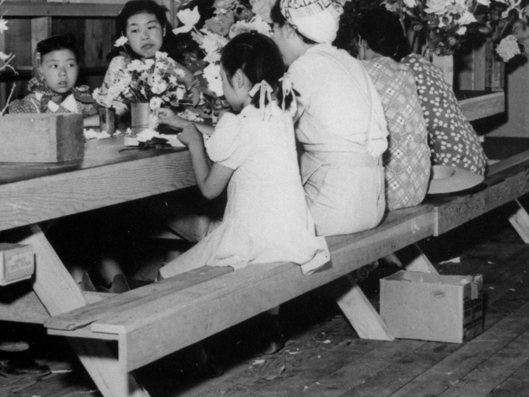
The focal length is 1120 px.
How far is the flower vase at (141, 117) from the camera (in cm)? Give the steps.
Edges: (136, 102), (136, 133)
Real size ≈ 10.4 cm
Size in the image = 133 - 102 = 31 px
Distance = focal length * real size / size in the image = 1120 * 10.4 / 31 = 375.7 cm
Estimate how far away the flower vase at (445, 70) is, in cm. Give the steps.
Edges: (452, 54), (452, 87)
Real size ≈ 17.8 cm
Size in the image = 87 - 54 = 33 px
Distance = focal length * real size / size in the image = 1120 * 17.8 / 33 = 604.1 cm
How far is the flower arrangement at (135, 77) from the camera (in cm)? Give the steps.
Edges: (93, 92), (188, 90)
Real size ≈ 31.9 cm
Size in the image = sqrt((188 - 93)^2 + (92 - 90)^2) = 95 px
Distance = focal length * real size / size in the image = 1120 * 31.9 / 95 = 376.1 cm
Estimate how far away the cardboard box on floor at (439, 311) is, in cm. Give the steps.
Edges: (378, 301), (486, 307)
Real size ≈ 38.1 cm
Size in the image = sqrt((486 - 378)^2 + (307 - 301)^2) = 108 px
Distance = focal length * real size / size in the image = 1120 * 38.1 / 108 = 395.1 cm
